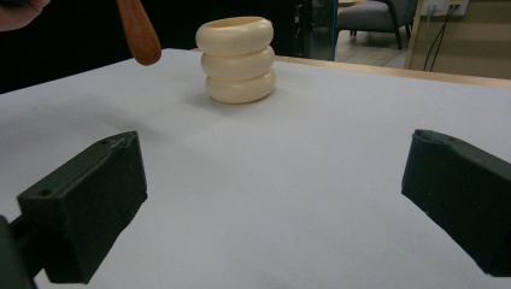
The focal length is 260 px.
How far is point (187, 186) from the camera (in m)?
0.229
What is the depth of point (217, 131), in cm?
30.4
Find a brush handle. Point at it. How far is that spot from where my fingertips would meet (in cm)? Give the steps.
Where the fingertips would meet: pixel (275, 159), depth ≈ 11.2 cm
Brush handle: pixel (142, 40), depth ≈ 25.8 cm
Ahead = object depth - fingertip depth = 25.8 - 11.2 = 14.6 cm
Right of the fingertips ≈ -12.0 cm
Down from the fingertips ≈ -10.9 cm
Total distance = sqrt(ahead^2 + right^2 + down^2) = sqrt(14.6^2 + (-12.0)^2 + (-10.9)^2) = 21.8 cm
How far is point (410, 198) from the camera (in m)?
0.090
